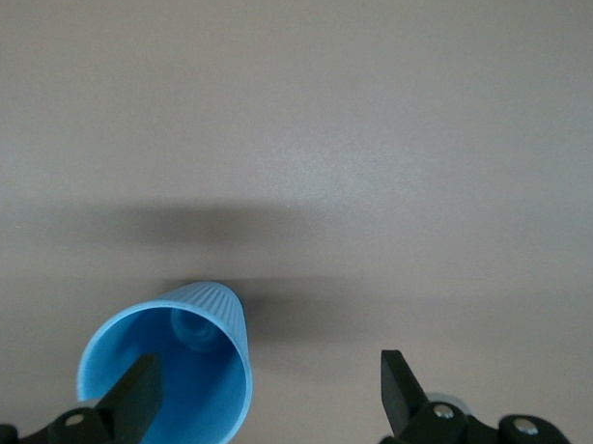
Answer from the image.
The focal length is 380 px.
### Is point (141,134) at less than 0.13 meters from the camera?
nope

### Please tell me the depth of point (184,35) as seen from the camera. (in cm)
26.0 centimeters

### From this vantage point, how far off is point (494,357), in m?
0.288 meters

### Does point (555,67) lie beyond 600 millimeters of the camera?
nope

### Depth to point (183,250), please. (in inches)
10.7 inches

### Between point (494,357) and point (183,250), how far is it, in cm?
25.2 centimeters

